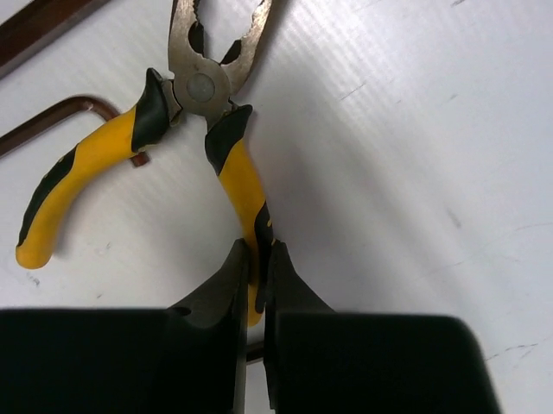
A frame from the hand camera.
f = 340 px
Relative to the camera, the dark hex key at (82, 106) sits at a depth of 12.8 cm.
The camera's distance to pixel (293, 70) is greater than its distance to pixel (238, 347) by 4.1 cm.
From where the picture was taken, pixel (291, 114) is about 12.9 cm away.
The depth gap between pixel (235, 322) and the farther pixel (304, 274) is 8.0 cm.
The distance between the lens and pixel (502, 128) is 12.9 cm.
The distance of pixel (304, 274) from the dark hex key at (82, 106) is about 11.4 cm.
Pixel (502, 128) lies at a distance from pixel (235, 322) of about 12.4 cm.
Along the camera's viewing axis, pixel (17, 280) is 16.1 cm out.
